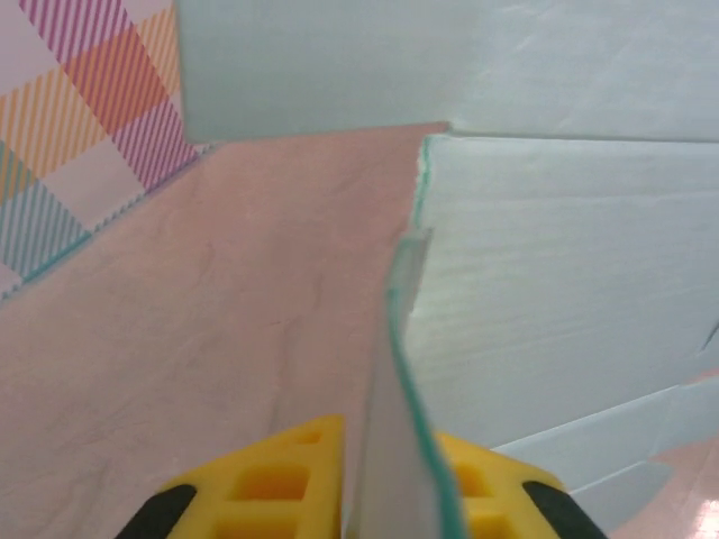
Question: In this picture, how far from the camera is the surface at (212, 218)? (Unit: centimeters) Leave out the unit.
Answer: 52.7

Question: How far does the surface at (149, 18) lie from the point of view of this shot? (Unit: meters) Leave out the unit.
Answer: 0.477

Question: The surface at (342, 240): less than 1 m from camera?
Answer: Yes

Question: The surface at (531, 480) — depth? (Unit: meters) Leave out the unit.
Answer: 0.064

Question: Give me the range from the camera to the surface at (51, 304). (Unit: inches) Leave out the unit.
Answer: 18.8

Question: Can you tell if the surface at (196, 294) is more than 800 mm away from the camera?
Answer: No

